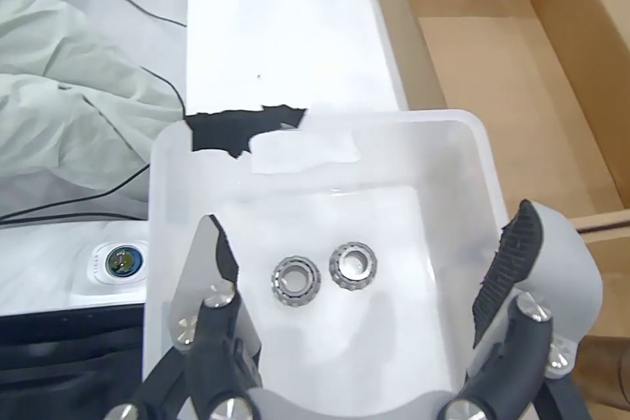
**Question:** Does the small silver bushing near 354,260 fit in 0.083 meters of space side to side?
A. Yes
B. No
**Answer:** A

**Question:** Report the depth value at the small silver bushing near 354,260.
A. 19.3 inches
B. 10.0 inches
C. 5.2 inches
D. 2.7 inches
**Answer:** B

